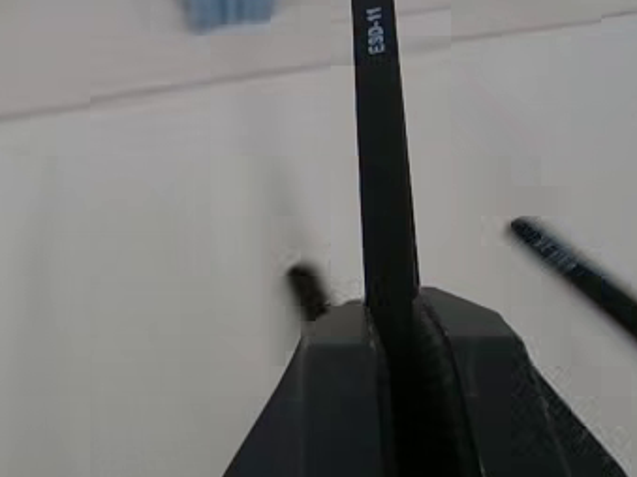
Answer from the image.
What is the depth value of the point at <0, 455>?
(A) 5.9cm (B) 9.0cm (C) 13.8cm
C
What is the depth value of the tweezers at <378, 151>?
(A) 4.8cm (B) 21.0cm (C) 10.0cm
C
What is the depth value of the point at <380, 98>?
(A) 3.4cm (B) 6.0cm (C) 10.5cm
C
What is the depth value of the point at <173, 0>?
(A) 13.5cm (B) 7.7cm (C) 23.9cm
C
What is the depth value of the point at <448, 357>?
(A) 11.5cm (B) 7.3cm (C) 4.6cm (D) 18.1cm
B
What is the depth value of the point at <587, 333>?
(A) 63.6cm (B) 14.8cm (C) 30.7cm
B
